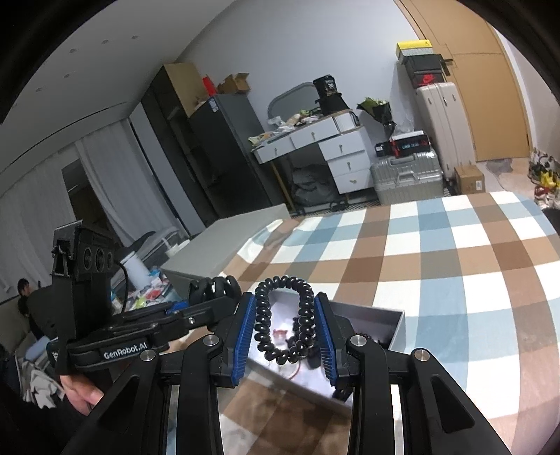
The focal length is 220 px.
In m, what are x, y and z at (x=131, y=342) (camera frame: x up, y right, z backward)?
(-0.060, -0.093, -0.095)

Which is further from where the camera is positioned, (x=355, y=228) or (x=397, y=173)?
(x=397, y=173)

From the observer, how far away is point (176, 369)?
63 mm

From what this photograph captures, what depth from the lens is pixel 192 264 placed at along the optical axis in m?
0.58

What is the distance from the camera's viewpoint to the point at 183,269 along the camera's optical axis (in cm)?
58.0

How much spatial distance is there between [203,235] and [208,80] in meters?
2.08

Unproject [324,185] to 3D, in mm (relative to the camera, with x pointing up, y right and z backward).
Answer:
(522, 354, -1884)

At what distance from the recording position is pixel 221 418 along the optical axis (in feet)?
0.63

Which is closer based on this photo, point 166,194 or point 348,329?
point 348,329

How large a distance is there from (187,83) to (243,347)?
9.412 ft

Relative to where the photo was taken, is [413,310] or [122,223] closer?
[413,310]

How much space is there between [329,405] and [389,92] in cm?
207.9

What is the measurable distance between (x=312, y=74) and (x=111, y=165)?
3021 millimetres

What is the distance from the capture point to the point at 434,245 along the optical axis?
291mm

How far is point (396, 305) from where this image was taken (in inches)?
9.50

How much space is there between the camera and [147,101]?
79.16 inches

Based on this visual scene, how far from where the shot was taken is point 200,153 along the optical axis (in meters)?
2.21

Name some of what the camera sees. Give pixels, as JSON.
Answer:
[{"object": "black beaded bracelet", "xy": [283, 315]}]
